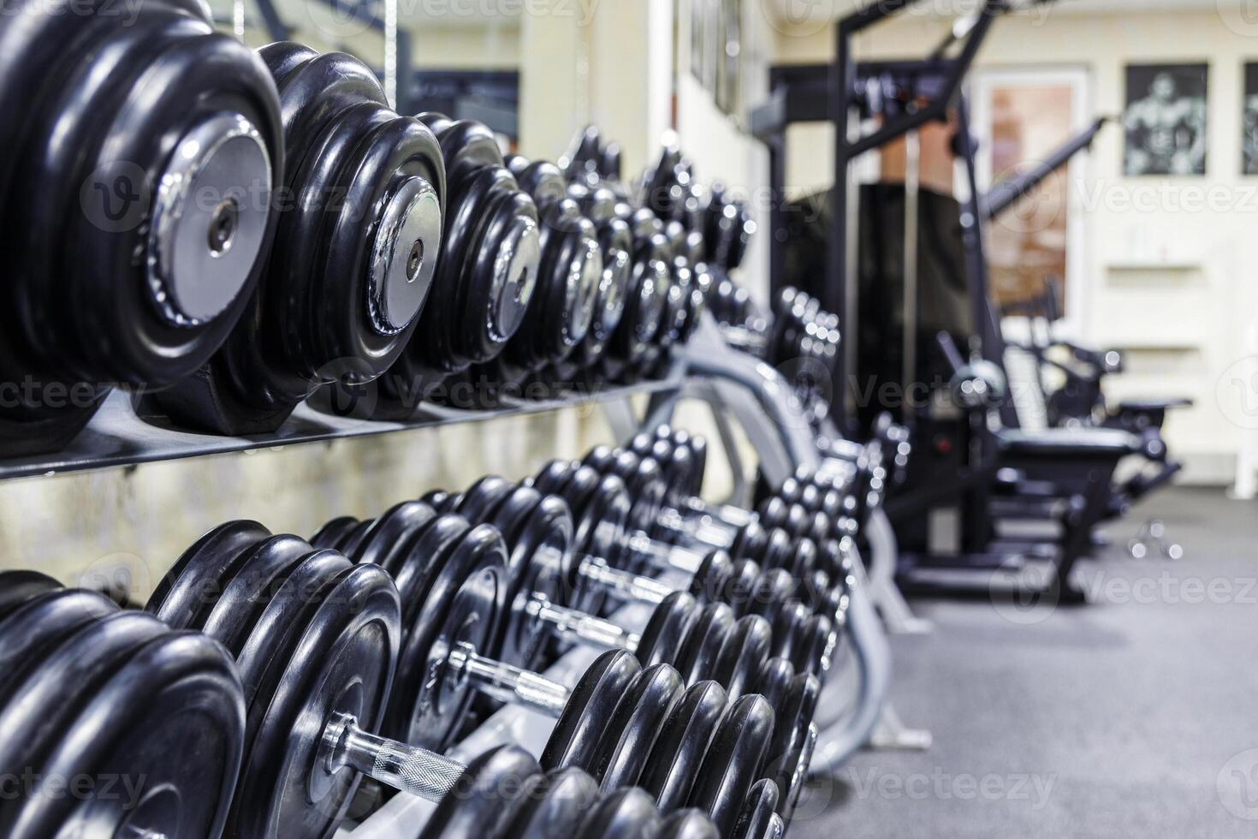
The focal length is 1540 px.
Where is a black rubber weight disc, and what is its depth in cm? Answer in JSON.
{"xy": [449, 629], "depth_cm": 119.7}
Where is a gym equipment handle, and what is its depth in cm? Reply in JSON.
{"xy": [388, 760], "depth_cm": 102.7}
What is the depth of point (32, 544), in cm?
118.6
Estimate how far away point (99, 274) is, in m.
0.798
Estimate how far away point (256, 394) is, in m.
0.990
